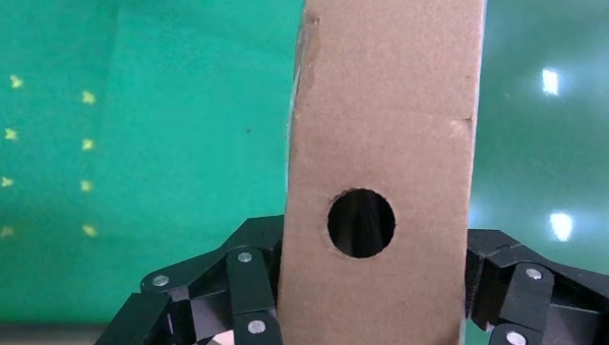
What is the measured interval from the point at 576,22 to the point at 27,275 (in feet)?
3.584

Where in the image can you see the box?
(387,127)

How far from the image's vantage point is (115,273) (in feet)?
1.722

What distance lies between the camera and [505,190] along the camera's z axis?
2.610 ft

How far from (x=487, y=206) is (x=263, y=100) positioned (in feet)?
1.430

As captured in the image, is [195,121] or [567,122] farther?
[567,122]

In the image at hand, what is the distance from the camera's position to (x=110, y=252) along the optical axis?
526mm

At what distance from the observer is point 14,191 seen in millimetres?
504

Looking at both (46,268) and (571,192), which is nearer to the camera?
(46,268)

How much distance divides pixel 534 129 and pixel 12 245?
85.9cm

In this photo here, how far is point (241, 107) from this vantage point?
24.45 inches

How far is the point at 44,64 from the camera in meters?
0.534

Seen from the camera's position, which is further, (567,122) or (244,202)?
(567,122)

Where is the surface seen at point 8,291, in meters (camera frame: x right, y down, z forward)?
(-0.316, 0.128, 0.482)

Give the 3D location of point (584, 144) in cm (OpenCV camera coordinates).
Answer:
(58.2, -6.0, 89.2)

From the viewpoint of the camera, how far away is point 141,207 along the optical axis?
55.2cm

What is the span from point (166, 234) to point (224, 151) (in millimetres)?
131

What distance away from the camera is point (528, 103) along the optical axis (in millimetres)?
850
